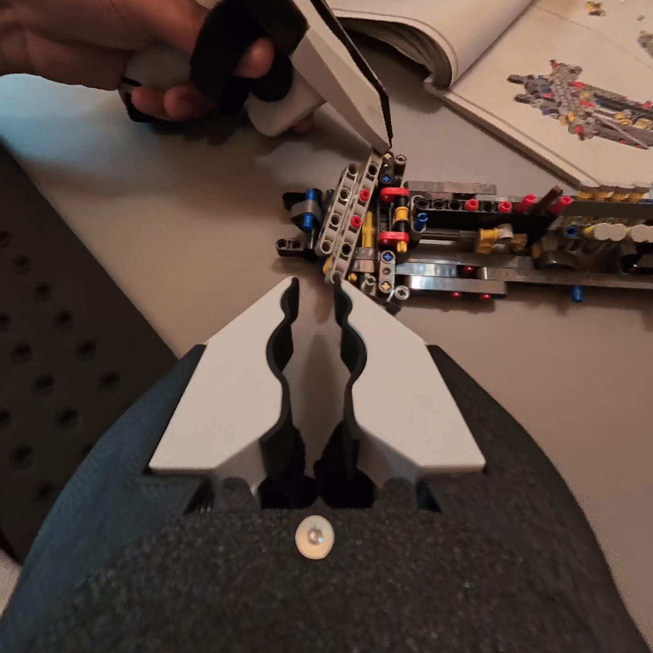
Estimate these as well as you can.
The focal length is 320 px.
- farther from viewpoint the point at <59, 464> vs the point at <230, 181>: The point at <230, 181>.
- the point at <41, 104> distance from lens: 218 millimeters.
- camera range to the point at <573, 103>: 210 millimeters.
- depth difference (the point at <202, 152> farther than the point at <67, 426>): 60 millimeters.
